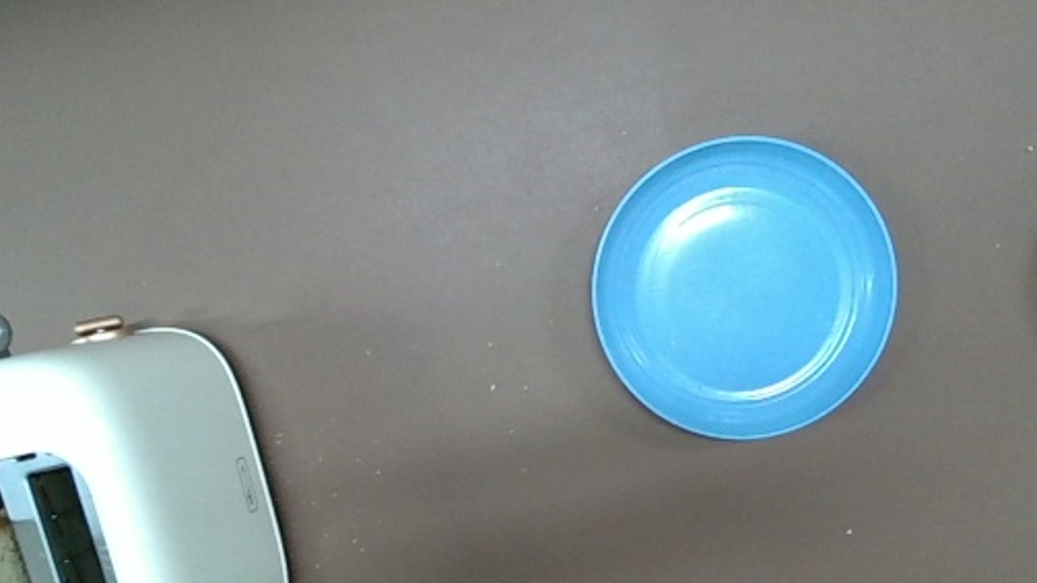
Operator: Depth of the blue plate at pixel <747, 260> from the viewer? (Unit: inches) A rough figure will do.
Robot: That's 21 in.
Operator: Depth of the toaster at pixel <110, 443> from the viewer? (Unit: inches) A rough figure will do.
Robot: That's 16 in.
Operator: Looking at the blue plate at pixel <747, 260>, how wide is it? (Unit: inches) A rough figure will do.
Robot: I'd estimate 8 in.
